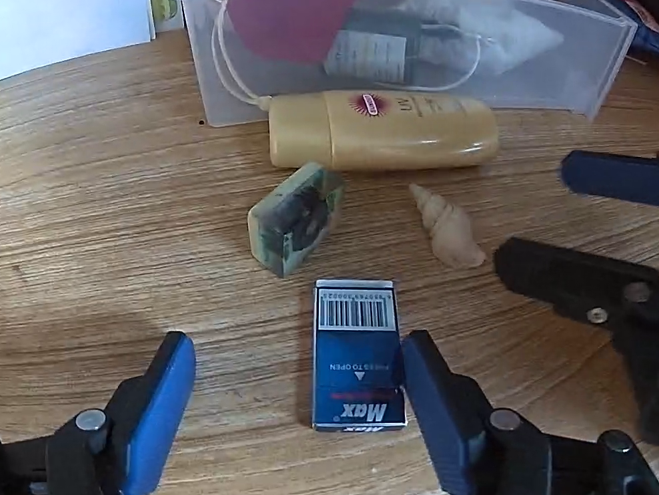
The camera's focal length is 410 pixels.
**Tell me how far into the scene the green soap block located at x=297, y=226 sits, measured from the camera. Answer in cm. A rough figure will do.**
about 13 cm

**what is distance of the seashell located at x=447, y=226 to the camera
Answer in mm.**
about 156 mm

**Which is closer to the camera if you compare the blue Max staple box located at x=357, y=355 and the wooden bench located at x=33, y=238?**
the blue Max staple box

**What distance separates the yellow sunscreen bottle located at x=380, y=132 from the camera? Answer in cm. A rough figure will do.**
about 16 cm

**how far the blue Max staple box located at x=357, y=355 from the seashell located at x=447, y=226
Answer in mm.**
about 69 mm

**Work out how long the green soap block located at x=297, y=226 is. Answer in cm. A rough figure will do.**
about 4 cm

